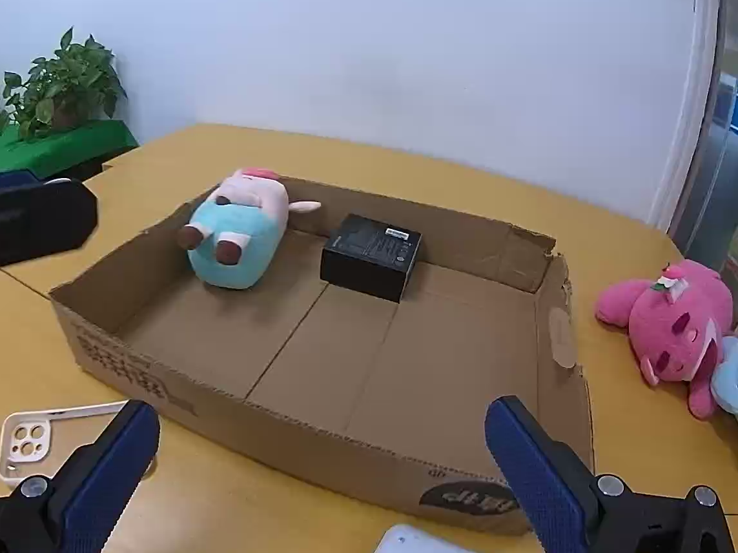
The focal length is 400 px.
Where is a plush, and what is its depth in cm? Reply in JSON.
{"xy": [231, 237], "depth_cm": 37.4}
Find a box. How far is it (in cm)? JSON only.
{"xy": [357, 394], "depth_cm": 33.7}
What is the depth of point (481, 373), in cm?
35.9
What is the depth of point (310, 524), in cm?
24.5
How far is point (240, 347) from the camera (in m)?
0.375
